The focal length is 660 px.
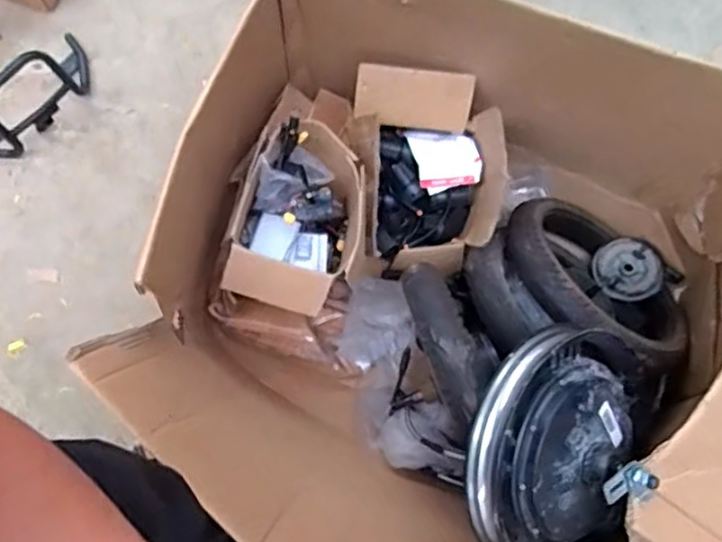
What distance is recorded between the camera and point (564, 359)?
802 millimetres

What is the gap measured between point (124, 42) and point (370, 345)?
0.868 m

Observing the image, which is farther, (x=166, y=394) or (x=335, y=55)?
(x=335, y=55)

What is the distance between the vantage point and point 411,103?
3.716 feet

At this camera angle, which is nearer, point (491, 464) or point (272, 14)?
point (491, 464)

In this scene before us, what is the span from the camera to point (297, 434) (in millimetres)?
1091

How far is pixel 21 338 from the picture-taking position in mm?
1289

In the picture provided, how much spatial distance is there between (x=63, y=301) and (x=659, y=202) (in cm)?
114.3

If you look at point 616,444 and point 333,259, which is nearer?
point 616,444

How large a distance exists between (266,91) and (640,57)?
0.571 metres

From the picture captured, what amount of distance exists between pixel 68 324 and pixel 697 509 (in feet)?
3.616

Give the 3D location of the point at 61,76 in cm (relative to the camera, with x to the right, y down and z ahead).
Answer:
(-60.3, -39.1, 133.3)

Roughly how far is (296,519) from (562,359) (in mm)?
395

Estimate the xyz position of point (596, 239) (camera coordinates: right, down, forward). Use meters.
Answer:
(0.445, -0.059, 1.253)

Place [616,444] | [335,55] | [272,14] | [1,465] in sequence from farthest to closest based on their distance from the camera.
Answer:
1. [335,55]
2. [272,14]
3. [616,444]
4. [1,465]

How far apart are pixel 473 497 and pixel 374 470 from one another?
32.6 centimetres

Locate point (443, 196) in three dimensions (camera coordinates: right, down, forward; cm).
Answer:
(14.7, -13.3, 118.5)

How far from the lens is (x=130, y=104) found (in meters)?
1.423

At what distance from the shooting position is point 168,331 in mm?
987

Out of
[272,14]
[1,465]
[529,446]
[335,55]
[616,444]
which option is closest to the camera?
[1,465]

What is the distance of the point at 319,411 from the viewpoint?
4.018 feet

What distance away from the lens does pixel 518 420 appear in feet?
2.502

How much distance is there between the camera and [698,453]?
30.83 inches
